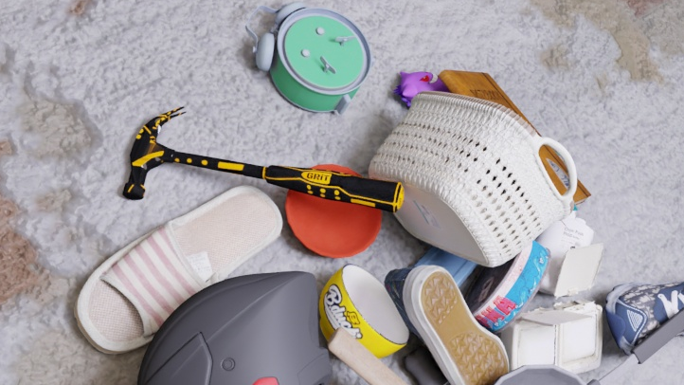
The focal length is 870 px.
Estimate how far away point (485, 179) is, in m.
0.98
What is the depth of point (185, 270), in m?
0.95
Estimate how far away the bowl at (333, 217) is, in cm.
107.6
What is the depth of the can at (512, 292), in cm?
109.7
